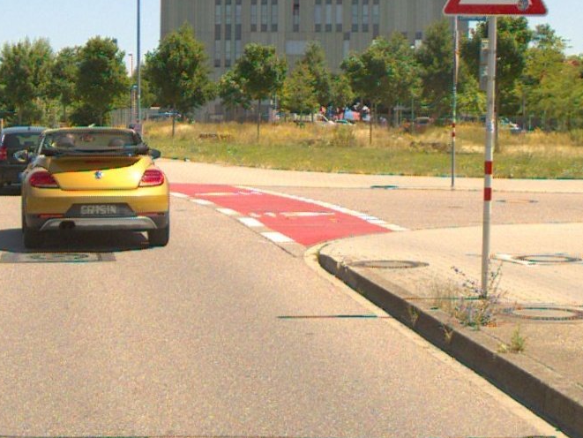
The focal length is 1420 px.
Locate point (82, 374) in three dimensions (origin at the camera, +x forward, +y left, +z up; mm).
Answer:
(8470, 1245, -887)

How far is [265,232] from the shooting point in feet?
61.9

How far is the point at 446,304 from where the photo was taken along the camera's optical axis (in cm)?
1104

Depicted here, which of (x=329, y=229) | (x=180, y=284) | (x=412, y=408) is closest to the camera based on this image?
(x=412, y=408)

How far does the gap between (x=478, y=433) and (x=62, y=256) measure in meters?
9.42

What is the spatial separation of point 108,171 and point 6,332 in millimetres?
6333

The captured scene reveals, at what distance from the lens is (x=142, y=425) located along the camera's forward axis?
7119mm

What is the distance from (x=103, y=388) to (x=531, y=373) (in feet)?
8.03

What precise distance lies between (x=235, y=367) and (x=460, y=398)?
1.49m

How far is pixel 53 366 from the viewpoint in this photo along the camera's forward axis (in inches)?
344

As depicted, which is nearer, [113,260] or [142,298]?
[142,298]

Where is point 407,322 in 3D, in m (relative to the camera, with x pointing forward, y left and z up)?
(11.02, -0.87, -0.74)

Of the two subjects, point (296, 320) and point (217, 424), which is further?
point (296, 320)

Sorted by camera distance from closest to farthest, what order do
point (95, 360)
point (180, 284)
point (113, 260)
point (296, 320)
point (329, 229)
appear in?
point (95, 360)
point (296, 320)
point (180, 284)
point (113, 260)
point (329, 229)

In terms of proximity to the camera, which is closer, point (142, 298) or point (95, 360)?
point (95, 360)

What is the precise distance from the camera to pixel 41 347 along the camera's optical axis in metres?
9.41

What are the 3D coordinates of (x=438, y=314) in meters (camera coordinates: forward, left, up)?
(10.84, -1.08, -0.67)

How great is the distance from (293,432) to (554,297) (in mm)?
4629

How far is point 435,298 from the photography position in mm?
11155

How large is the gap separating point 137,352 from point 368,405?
209 cm

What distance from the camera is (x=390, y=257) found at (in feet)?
47.4

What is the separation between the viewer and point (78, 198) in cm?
1622

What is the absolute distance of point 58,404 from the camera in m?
7.55
